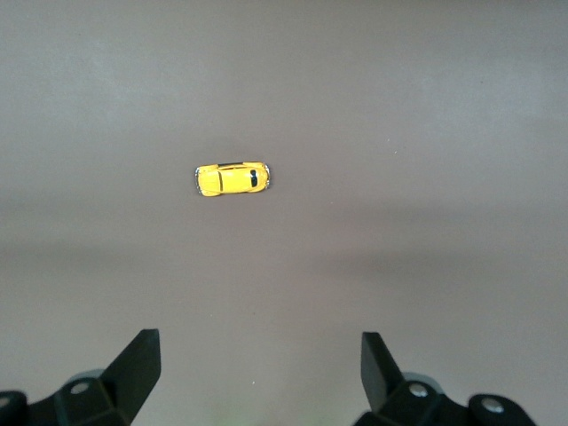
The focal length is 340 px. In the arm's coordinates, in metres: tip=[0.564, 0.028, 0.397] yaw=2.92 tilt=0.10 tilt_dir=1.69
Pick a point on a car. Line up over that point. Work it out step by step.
Car: pixel (232, 179)
Going straight down, the gripper lands at: (268, 200)
Error right in the picture ≈ -0.052 m
Error up in the picture ≈ 0.039 m
Picture right, in the arm's axes = (cos(yaw), sin(yaw)) = (cos(2.92), sin(2.92)) = (-0.976, 0.220)
Picture up, in the arm's axes = (-sin(yaw), cos(yaw)) = (-0.220, -0.976)
Move = error right × picture right + error up × picture up = -0.052 × (-0.976, 0.220) + 0.039 × (-0.220, -0.976) = (0.042, -0.050) m
New position = tip + move = (0.564, 0.028) + (0.042, -0.050) = (0.606, -0.022) m
Length of the move = √(0.042² + (-0.050)²) = 0.065 m
Already lined up (within 0.02 m)? 0.065 ≥ 0.02, so no
